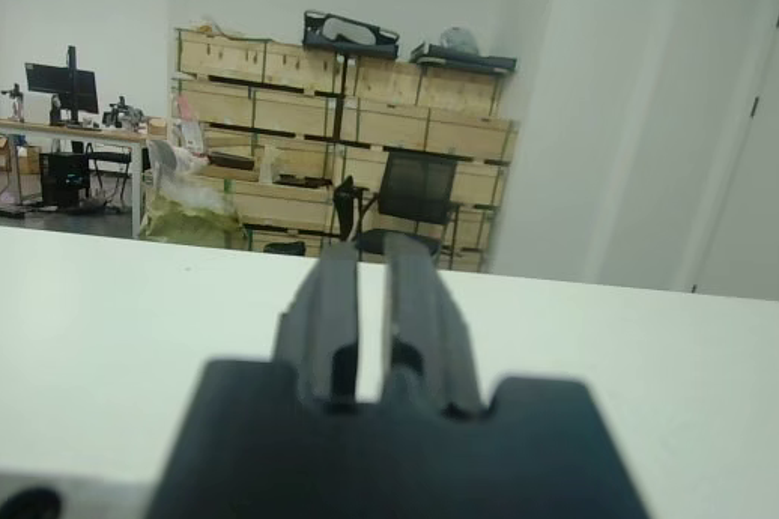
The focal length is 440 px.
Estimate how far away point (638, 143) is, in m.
2.466
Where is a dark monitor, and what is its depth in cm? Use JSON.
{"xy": [47, 80], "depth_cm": 308.6}
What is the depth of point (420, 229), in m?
2.646
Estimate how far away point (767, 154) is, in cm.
226.3
